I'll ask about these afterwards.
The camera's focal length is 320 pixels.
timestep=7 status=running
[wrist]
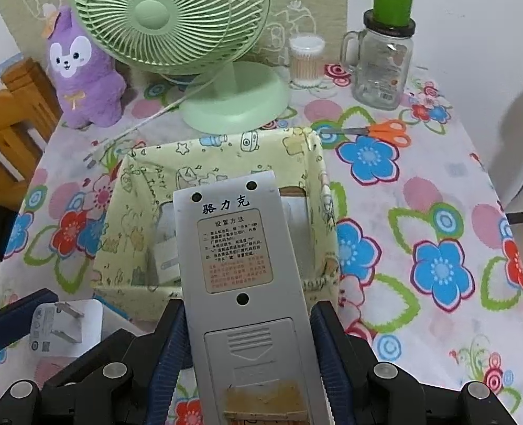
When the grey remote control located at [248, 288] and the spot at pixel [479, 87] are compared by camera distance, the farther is the spot at pixel [479, 87].
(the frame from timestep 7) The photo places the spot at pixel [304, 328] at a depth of 10.7 centimeters.
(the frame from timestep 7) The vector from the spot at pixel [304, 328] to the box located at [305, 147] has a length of 22.8 centimeters.
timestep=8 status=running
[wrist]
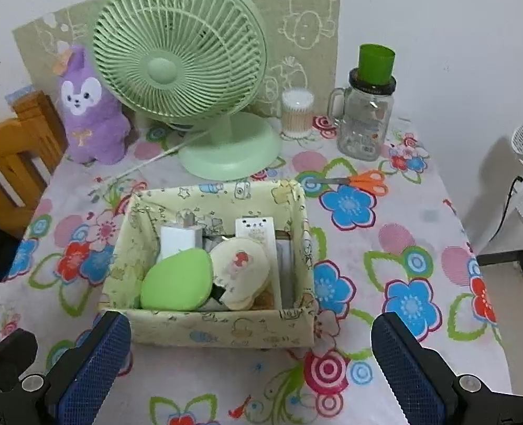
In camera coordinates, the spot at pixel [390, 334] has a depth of 9.5 centimeters.
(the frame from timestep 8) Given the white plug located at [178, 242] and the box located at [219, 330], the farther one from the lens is the white plug.
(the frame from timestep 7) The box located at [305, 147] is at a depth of 30.8 centimeters.
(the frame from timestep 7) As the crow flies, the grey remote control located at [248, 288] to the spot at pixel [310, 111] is 39.8 centimeters.
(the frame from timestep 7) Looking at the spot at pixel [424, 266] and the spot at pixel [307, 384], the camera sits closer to the spot at pixel [307, 384].
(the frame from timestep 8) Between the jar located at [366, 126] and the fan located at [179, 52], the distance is 29.6 centimeters.
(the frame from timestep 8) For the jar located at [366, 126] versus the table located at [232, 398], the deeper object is the jar.
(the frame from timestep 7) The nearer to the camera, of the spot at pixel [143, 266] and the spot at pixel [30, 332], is the spot at pixel [30, 332].
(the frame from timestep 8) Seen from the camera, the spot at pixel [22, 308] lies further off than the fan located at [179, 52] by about 6.4 centimeters.
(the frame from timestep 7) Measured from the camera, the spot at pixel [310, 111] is 46.1 centimeters away.
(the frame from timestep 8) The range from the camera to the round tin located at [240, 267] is 32.0 centimeters.
